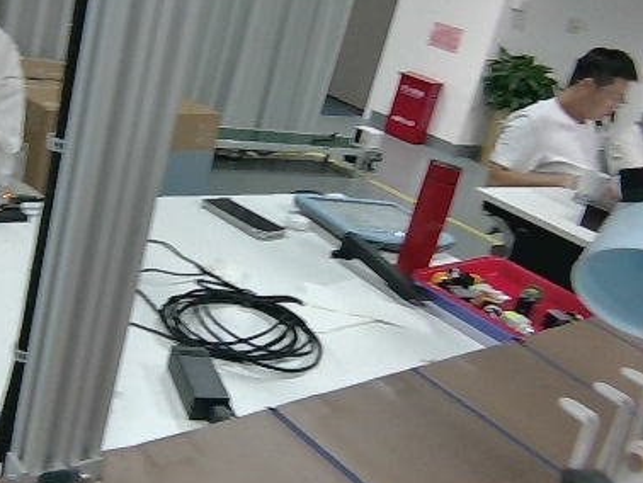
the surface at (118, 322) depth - 55.2 centimetres.
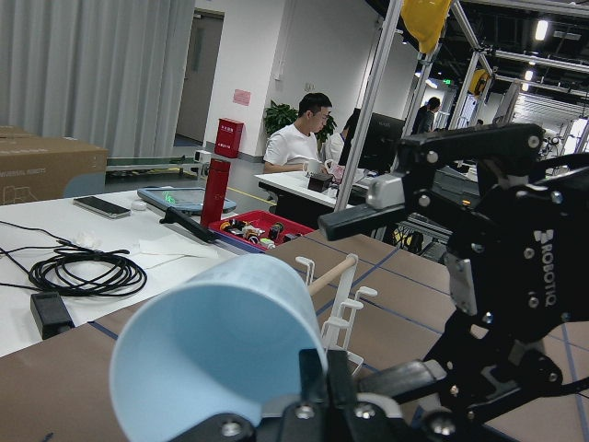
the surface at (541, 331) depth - 21.3 centimetres.
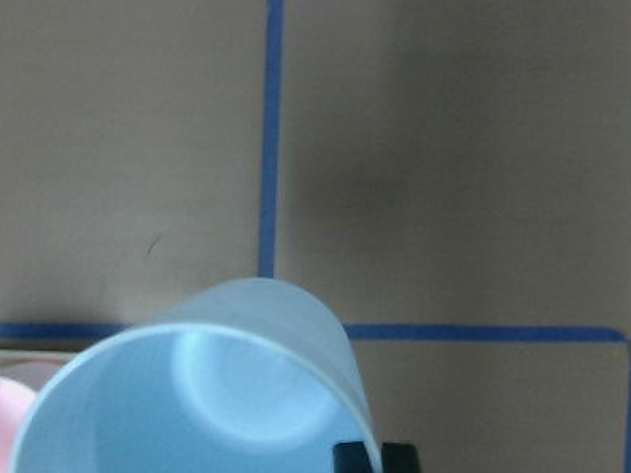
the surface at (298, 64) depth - 44.9 centimetres.
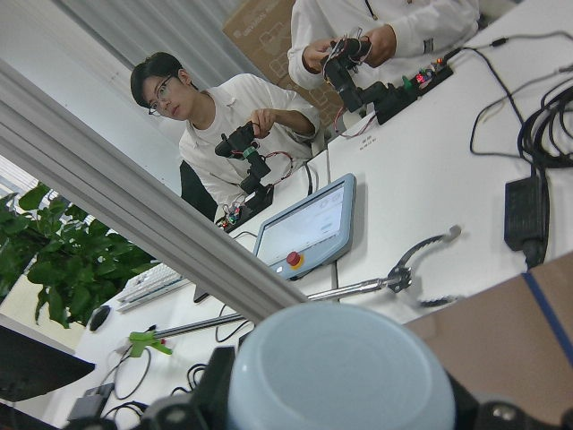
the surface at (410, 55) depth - 126.2 centimetres.
